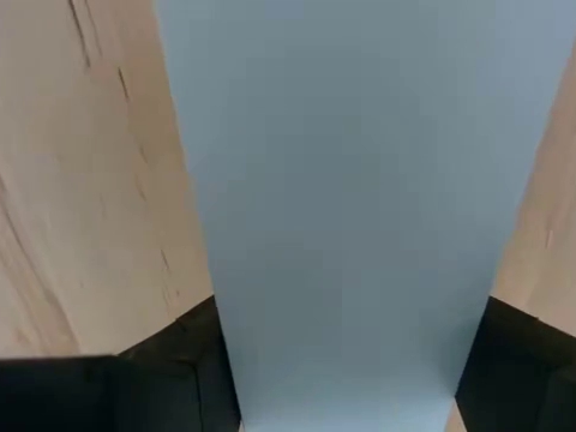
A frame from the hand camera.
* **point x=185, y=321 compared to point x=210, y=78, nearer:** Point x=210, y=78
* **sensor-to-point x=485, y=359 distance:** 75 mm
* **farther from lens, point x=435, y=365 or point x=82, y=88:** Point x=82, y=88
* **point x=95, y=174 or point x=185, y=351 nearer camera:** Point x=185, y=351
